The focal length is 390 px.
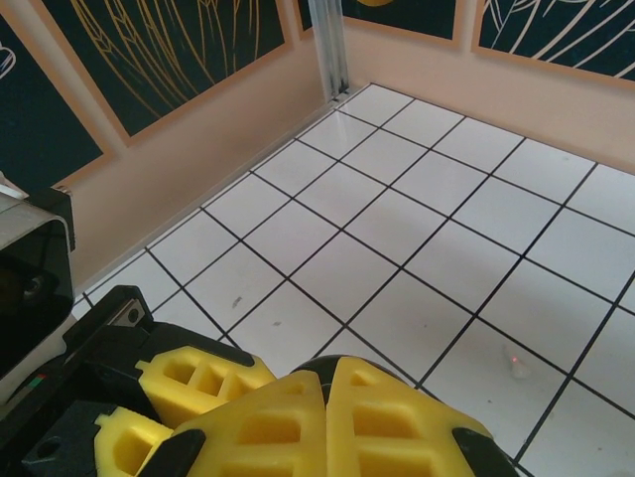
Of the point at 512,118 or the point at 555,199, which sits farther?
the point at 512,118

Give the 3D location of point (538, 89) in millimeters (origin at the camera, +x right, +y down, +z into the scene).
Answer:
(302, -208, 529)

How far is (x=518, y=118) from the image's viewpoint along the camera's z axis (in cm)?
57.6

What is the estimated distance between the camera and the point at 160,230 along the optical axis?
58.9cm

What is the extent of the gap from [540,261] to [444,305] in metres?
0.126

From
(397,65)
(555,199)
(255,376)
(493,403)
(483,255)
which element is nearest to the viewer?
(255,376)

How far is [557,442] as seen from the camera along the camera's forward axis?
33.7 cm

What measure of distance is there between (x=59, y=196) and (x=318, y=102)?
72.8 centimetres

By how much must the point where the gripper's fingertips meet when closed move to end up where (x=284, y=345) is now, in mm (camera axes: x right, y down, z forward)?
(-39, 80, 345)

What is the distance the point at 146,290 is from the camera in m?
0.520

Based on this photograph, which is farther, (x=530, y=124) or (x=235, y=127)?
(x=235, y=127)

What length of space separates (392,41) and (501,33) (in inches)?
7.36

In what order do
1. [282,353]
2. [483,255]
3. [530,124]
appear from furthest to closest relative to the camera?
1. [530,124]
2. [483,255]
3. [282,353]

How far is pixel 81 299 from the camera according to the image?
20.79 inches

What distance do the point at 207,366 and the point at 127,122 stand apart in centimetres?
51.3

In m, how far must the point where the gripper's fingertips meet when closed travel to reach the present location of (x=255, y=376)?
0.053

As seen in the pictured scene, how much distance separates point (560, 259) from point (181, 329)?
1.459ft

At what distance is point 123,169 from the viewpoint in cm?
56.9

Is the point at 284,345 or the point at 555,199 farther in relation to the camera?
the point at 555,199

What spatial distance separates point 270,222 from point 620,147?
0.472 m

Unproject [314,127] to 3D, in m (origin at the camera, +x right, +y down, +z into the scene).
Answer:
(-0.006, -0.201, 0.685)

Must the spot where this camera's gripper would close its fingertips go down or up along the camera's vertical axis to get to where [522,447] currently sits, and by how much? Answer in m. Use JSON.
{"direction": "down", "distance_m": 0.145}

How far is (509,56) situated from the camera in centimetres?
52.8

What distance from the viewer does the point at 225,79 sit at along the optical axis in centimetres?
62.2

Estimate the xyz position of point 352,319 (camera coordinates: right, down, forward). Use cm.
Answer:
(4.0, 8.7, 44.5)

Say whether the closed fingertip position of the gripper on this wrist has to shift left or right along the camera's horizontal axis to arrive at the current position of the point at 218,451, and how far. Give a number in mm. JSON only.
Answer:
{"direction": "left", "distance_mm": 17}

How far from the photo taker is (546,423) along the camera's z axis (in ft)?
1.140
